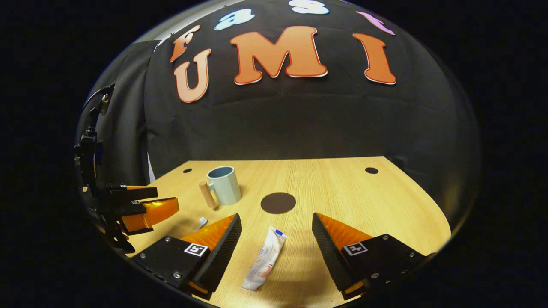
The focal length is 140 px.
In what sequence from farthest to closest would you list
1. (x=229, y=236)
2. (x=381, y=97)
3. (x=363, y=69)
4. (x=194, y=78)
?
(x=194, y=78) → (x=381, y=97) → (x=363, y=69) → (x=229, y=236)

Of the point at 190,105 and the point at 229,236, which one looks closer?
the point at 229,236

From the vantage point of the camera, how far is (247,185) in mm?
431

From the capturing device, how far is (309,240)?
0.209 m

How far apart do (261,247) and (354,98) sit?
1.849 ft

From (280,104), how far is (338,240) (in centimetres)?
49.4

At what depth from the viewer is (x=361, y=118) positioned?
42.2 centimetres

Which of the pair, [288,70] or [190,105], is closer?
[288,70]

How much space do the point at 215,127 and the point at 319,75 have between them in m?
0.504

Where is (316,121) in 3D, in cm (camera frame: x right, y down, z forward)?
(15.2, -15.6, 47.7)

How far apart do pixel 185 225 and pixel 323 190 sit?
1.274ft

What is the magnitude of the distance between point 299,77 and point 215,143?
508 mm

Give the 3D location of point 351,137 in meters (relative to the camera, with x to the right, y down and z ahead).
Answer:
(0.298, -0.091, 0.477)

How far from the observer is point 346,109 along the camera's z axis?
423mm

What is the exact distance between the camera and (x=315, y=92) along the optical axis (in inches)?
16.41

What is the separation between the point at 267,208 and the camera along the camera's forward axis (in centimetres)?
31.4

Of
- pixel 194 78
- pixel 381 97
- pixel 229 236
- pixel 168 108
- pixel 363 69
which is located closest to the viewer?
pixel 229 236

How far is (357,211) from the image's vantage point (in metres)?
0.253

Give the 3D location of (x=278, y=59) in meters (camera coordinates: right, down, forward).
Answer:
(0.008, -0.404, 0.372)

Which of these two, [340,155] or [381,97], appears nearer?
[381,97]

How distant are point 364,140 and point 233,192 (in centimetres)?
52.1

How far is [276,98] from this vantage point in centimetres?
46.2

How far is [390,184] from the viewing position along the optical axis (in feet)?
1.004
